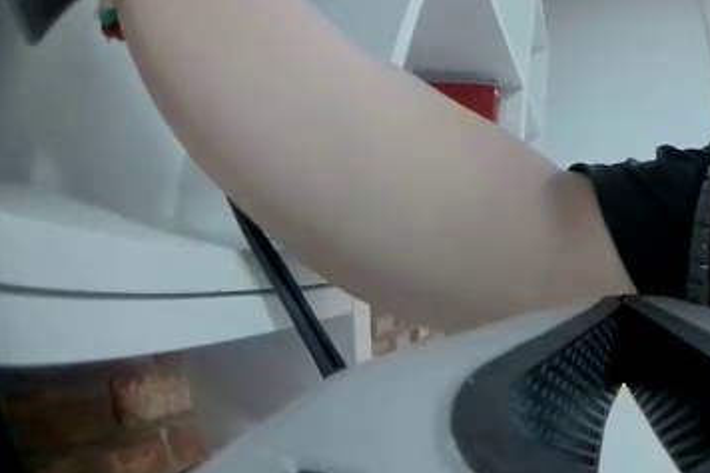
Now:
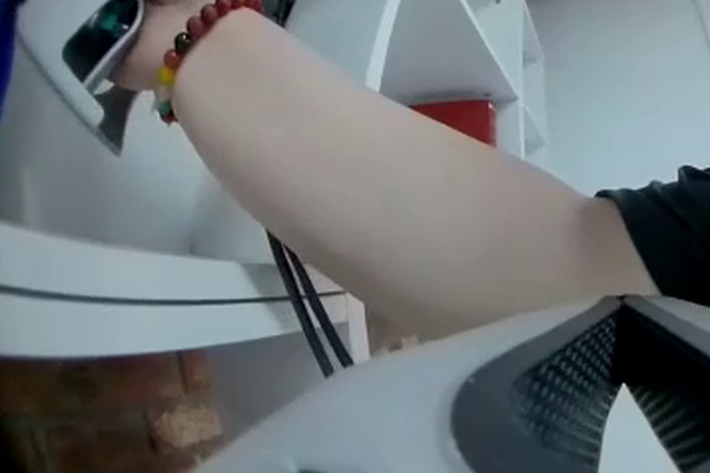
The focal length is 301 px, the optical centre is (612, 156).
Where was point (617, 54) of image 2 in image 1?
[621, 54]
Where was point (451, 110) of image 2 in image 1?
[459, 91]
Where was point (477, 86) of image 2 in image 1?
[487, 72]
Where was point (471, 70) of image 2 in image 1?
[484, 55]
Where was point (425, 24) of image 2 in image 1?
[445, 3]
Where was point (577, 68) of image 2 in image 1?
[579, 63]
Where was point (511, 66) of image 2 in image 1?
[520, 55]
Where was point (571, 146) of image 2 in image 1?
[565, 141]
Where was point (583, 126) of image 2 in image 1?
[579, 122]
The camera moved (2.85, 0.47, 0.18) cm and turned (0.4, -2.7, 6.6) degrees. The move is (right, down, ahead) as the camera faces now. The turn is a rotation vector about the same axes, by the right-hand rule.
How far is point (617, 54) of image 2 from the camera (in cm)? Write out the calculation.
Match in image 1: (621, 54)
Lens distortion: small
With the camera's turn undone = (621, 54) rotated by (-0.4, 2.7, -6.6) degrees = (623, 55)
Shift in x = 623 - 617 = 6 px, too small to triangulate
Estimated depth ≈ 133.6 cm
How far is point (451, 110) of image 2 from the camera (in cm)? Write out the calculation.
Match in image 1: (459, 91)
Lens distortion: too large to triangulate
Estimated depth ≈ 50.5 cm
